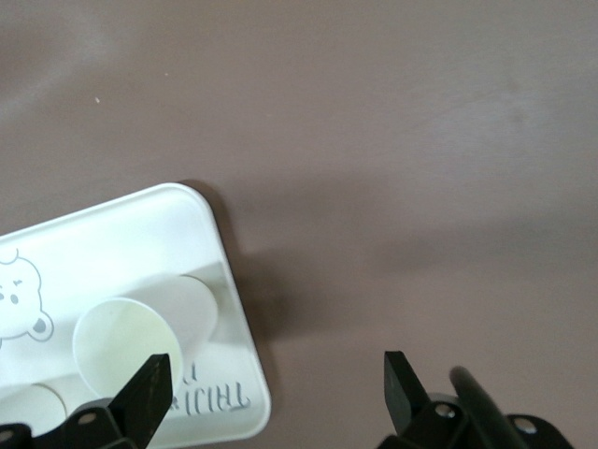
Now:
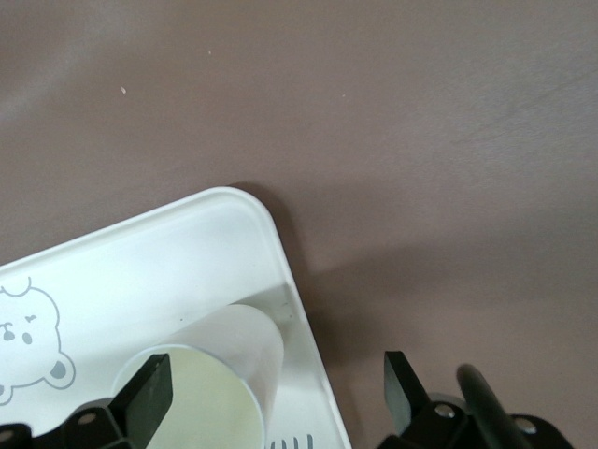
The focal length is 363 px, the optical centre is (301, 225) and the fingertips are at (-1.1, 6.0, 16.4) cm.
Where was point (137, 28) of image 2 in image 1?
[109, 51]
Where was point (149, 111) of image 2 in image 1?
[117, 118]
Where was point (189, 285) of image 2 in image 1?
[145, 260]
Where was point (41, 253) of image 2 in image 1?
[27, 229]
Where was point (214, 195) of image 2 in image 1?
[166, 189]
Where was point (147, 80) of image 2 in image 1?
[116, 93]
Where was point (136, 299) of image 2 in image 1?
[104, 269]
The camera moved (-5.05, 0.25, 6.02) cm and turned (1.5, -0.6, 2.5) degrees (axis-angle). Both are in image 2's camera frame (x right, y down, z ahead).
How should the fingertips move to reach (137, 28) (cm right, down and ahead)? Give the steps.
Same point in image 1: (109, 51)
Lens distortion: small
Corrected for the turn = (109, 51) rotated by (-1.5, 0.6, -2.5) degrees = (109, 72)
Disparity in y = 72 - 28 = 44 px
Pixels from centre = 72 - 225 = -153 px
Depth = (focal length * move down - pixels from centre * move ahead) / disparity = (363 * 0.25 - (-153) * 6.02) / 44 = (90.75 - (-921.06)) / 44 = 1011.81 / 44 = 23.0 cm
Right of the camera: about -10.5 cm
Down from the camera: about -12.7 cm
Offset = (right, down, depth) - fingertips = (-10.5, -12.7, 23.0) - (-1.1, 6.0, 16.4) = (-9.4, -18.7, 6.6) cm
Would closing now pinch that exact spot? no
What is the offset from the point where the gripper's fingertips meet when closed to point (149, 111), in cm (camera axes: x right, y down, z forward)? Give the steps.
Same point in image 1: (117, 118)
Lens distortion: small
Corrected for the turn = (117, 118) rotated by (-1.5, 0.6, -2.5) degrees = (119, 137)
Disparity in x = 119 - 149 = -30 px
Pixels from centre = 119 - 301 = -182 px
Depth = (focal length * move right - pixels from centre * move ahead) / disparity = (363 * (-5.05) - (-182) * 6.02) / (-30) = (-1833.15 - (-1095.64)) / (-30) = -737.51 / (-30) = 24.6 cm
Right of the camera = (x - centre x) * depth / focal length = (149 - 301) * 24.6 / 363 = -10.3 cm
Down from the camera = (y - centre y) * depth / focal length = (111 - 225) * 24.6 / 363 = -7.7 cm
Offset = (right, down, depth) - fingertips = (-10.3, -7.7, 24.6) - (-1.1, 6.0, 16.4) = (-9.2, -13.7, 8.2) cm
Would closing now pinch that exact spot? no
